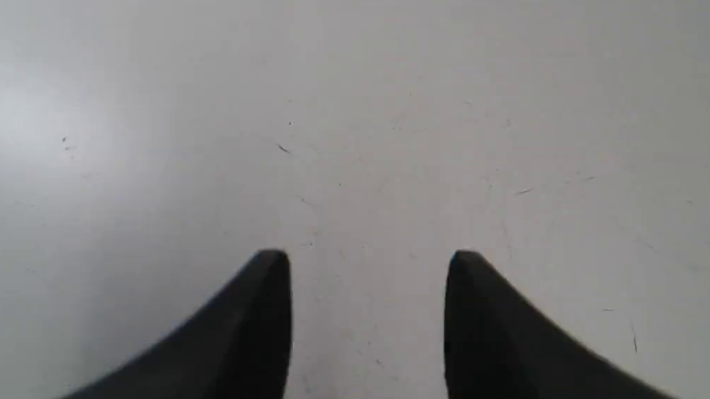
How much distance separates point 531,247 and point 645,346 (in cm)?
6.7

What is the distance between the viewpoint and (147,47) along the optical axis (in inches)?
14.34

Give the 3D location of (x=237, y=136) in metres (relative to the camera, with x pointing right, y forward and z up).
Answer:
(-0.064, 0.341, 0.034)

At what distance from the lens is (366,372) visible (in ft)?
0.970

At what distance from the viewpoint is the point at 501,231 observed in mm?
313

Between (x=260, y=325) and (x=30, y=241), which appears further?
(x=30, y=241)

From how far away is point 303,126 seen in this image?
34.0 centimetres

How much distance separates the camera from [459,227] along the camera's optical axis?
1.036 ft

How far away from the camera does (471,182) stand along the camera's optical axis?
0.323 metres

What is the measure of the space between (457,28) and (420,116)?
6.1 centimetres

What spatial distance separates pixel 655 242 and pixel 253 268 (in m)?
0.257

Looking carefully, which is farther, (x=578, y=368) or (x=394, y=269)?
(x=394, y=269)

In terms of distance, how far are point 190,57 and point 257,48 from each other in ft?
0.127

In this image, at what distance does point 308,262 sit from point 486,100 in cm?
12.9

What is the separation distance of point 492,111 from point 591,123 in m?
0.052

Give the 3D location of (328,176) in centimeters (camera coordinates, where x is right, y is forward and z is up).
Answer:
(-1.4, 33.0, 1.2)

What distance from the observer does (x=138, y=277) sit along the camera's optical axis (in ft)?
1.042

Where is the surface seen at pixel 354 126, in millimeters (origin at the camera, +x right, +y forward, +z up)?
(0, 338, 40)

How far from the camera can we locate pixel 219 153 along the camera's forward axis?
0.338m

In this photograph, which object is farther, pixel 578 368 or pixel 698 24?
pixel 698 24

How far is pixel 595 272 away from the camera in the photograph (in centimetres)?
30.4
